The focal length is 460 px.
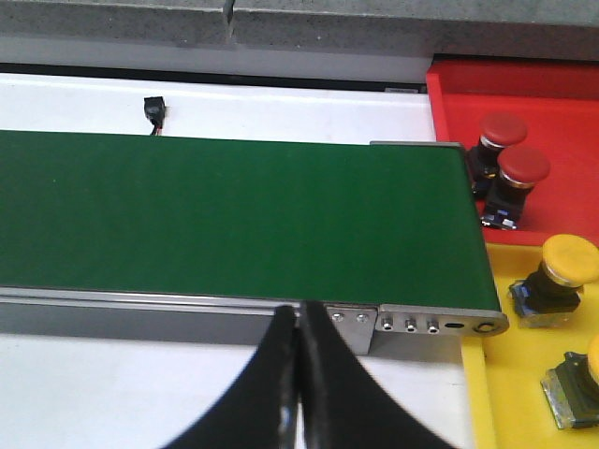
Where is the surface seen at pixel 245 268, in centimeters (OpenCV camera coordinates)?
(-3.4, 3.7, 30.7)

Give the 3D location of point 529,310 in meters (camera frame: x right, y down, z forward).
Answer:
(0.167, 0.069, 0.335)

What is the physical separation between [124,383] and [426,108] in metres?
0.408

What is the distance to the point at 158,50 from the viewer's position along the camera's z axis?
533mm

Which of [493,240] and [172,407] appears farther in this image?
[493,240]

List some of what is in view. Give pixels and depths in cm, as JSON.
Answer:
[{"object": "belt", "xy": [234, 216], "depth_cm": 33.5}, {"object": "yellow tray", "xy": [505, 412], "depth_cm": 31.3}, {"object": "red tray", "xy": [551, 94], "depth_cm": 51.9}, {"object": "small black connector", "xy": [153, 110], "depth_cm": 50.2}]

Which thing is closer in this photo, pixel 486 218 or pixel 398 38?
pixel 486 218

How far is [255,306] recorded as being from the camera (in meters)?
0.295

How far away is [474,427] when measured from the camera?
0.942ft

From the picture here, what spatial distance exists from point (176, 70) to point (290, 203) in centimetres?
30.2

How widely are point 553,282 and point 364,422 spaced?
0.961 feet

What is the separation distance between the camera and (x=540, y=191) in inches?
17.12

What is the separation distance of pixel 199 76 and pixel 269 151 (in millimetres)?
232

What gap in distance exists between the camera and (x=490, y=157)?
0.394 m

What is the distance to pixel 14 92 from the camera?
0.549 m

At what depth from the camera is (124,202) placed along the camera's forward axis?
344 millimetres

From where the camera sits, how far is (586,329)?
348 mm
